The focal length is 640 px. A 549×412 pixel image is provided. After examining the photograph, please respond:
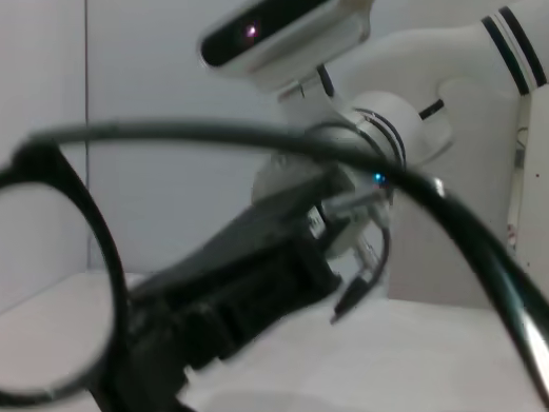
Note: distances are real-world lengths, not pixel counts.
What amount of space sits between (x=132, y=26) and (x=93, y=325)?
1.237ft

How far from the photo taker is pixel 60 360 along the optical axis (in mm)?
578

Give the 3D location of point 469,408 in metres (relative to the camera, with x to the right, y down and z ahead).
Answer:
(0.157, 0.164, 0.535)

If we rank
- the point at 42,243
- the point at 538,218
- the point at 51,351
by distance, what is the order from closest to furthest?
the point at 51,351
the point at 42,243
the point at 538,218

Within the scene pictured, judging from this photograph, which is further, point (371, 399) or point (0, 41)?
point (0, 41)

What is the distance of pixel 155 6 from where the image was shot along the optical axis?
31.23 inches

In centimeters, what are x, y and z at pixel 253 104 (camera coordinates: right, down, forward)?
(-2.6, -12.6, 79.1)

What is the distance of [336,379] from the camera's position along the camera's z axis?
57.1cm

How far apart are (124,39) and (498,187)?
1.364 metres

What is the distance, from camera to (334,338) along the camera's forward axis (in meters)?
0.667

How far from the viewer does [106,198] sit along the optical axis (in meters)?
0.848

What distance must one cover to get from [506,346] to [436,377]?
12.4 cm

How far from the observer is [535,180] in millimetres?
1845

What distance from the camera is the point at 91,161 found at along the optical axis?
843mm

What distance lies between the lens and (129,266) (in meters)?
0.860

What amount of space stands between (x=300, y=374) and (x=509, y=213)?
1.491 meters

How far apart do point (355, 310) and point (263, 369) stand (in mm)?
202

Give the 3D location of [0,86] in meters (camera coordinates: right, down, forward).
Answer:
(-0.278, -0.121, 0.642)

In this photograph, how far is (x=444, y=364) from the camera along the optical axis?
24.41 inches

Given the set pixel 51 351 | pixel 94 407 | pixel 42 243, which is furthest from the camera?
pixel 42 243

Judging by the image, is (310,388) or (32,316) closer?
(310,388)

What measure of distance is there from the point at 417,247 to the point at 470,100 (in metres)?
0.442

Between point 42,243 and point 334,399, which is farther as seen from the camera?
point 42,243
